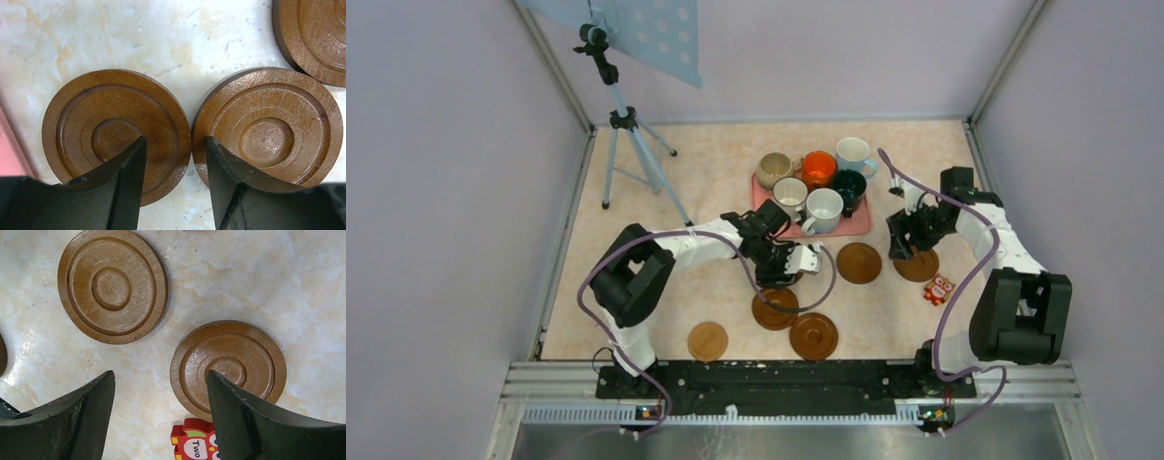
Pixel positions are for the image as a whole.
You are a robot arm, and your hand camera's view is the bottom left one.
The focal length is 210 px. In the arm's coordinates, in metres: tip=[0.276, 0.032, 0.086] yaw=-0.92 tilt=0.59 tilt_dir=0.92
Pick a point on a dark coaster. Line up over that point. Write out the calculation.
Dark coaster: pixel (233, 354)
Where the gripper would land: (175, 345)
Gap right in the image: about 0.058 m
Gap up in the image: about -0.004 m
Image right, in the arm's axes = (cos(yaw), sin(yaw)) = (cos(-0.92), sin(-0.92)) = (0.606, -0.796)
Image up, in the arm's axes = (-sin(yaw), cos(yaw)) = (0.796, 0.606)
Move = gap right * image right + gap up * image up = 0.058 * (0.606, -0.796) + (-0.004) * (0.796, 0.606) = (0.032, -0.049) m
New position = tip + move = (0.276, 0.032) + (0.032, -0.049) = (0.308, -0.017) m
Length of the move = sqrt(0.032^2 + (-0.049)^2) = 0.059 m
Lined up to begin with (within 0.02 m)? 0.059 >= 0.02, so no
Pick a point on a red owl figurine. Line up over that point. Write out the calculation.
Red owl figurine: pixel (194, 445)
Where the gripper would land: (175, 345)
Gap right in the image: about 0.025 m
Gap up in the image: about -0.112 m
Image right, in the arm's axes = (cos(yaw), sin(yaw)) = (cos(-0.92), sin(-0.92)) = (0.606, -0.796)
Image up, in the arm's axes = (-sin(yaw), cos(yaw)) = (0.796, 0.606)
Move = gap right * image right + gap up * image up = 0.025 * (0.606, -0.796) + (-0.112) * (0.796, 0.606) = (-0.074, -0.088) m
New position = tip + move = (0.276, 0.032) + (-0.074, -0.088) = (0.202, -0.056) m
Length of the move = sqrt((-0.074)^2 + (-0.088)^2) = 0.115 m
Lined up to begin with (within 0.02 m)? 0.115 >= 0.02, so no
